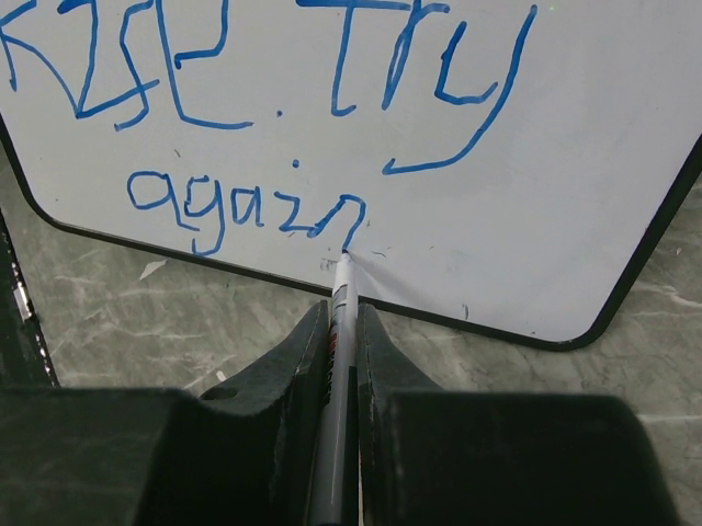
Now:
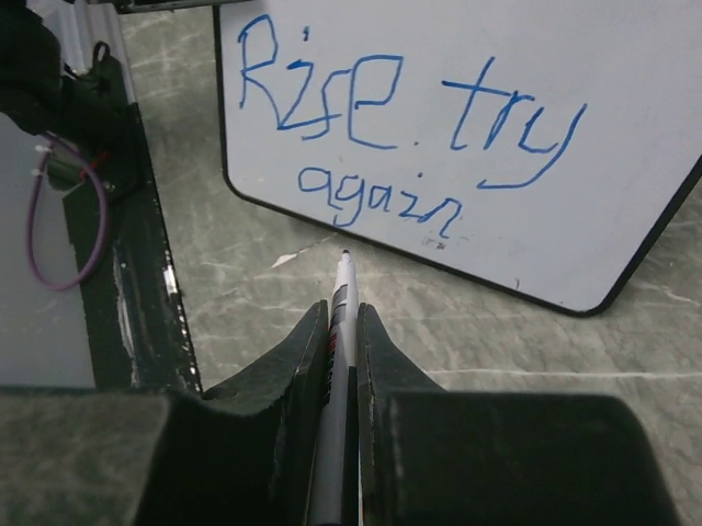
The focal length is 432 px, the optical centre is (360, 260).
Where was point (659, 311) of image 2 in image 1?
[660, 325]
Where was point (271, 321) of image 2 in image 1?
[146, 352]
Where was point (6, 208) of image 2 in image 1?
out of view
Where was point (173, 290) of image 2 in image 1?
[28, 315]
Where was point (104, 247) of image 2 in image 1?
out of view
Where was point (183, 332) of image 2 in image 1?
[46, 369]
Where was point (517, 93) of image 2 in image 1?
[419, 3]
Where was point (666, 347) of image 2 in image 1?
[669, 377]
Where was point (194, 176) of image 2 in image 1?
hidden
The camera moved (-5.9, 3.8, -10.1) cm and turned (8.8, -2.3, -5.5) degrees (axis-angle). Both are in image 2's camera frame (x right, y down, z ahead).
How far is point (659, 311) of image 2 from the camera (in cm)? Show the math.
Match in image 1: (660, 325)
Lens distortion: small
Without the rotation = (660, 325) rotated by (-8.8, 2.3, 5.5) degrees = (688, 430)
Parallax in y = 430 − 311 = 119 px
Pixels from centre = 430 − 260 = 170 px
Depth = (focal length × move down − pixels from centre × move ahead) / parallax = (432 × 3.8 − 170 × (-10.1)) / 119 = (1641.6 − (-1717)) / 119 = 3358.6 / 119 = 28.2 cm
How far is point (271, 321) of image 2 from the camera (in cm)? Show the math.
Match in image 1: (146, 352)
Lens distortion: small
Without the rotation = (146, 352) rotated by (-8.8, 2.3, 5.5) degrees = (148, 401)
Parallax in x = 148 − 271 = -123 px
Pixels from centre = 148 − 360 = -212 px
Depth = (focal length × move right − pixels from centre × move ahead) / parallax = (432 × (-5.9) − (-212) × (-10.1)) / (-123) = (-2548.8 − 2141.2) / (-123) = -4690 / (-123) = 38.1 cm
